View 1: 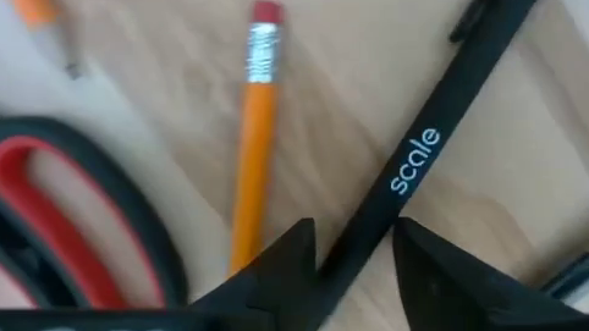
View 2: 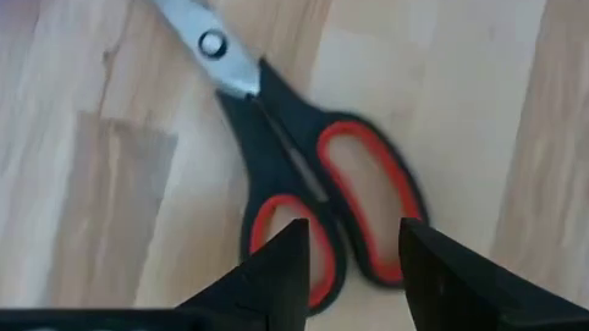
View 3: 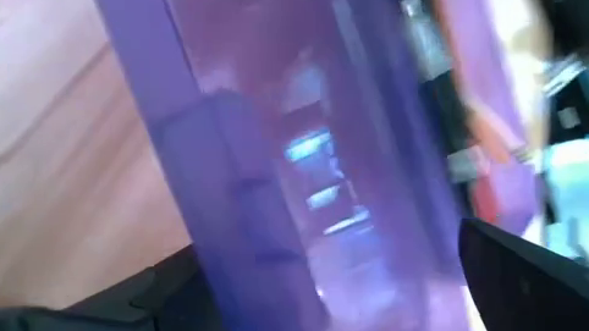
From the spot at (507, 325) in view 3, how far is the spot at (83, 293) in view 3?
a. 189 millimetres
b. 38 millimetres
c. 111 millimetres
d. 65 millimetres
c
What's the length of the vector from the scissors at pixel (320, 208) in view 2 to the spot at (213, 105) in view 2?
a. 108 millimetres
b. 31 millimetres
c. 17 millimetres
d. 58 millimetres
d
